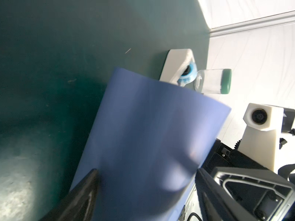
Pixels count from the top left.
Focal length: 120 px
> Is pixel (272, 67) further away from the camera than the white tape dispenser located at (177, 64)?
Yes
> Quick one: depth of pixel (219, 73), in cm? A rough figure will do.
The camera sees pixel (219, 73) at a depth of 42 cm.
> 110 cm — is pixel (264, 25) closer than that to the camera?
Yes
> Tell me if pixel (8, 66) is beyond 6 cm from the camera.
Yes
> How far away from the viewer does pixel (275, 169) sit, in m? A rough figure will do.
In this image, the depth of pixel (275, 169) is roughly 0.16 m.
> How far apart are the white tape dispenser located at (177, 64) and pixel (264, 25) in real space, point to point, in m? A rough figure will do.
Straight-line distance, the white tape dispenser located at (177, 64) to pixel (264, 25): 0.55 m.
